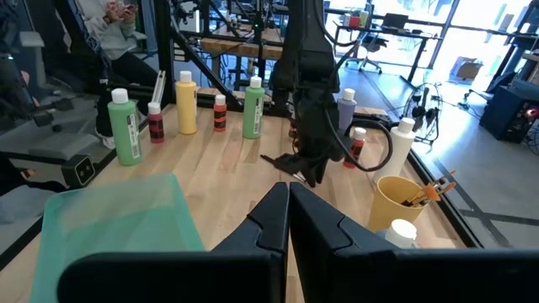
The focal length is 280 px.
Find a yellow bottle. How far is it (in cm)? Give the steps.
Position in the image: (186, 87)
Edge pixels: (185, 71), (187, 134)
Apparent size = sqrt((187 - 185)^2 + (134 - 71)^2) = 63 px
Physical size ≈ 16.2 cm
Distance from the camera = focal length * physical size / apparent size = 280 * 16.2 / 63 = 72.0 cm
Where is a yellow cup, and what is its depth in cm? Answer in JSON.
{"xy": [397, 188], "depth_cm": 47.7}
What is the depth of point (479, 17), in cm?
373.6
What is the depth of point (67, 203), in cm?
42.4
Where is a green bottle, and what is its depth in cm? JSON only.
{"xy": [122, 108], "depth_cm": 53.3}
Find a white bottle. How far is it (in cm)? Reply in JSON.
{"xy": [401, 235], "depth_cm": 36.8}
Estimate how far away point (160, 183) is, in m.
0.484
